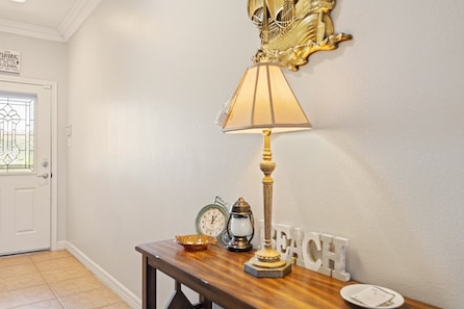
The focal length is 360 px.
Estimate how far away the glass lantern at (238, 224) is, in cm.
147.1
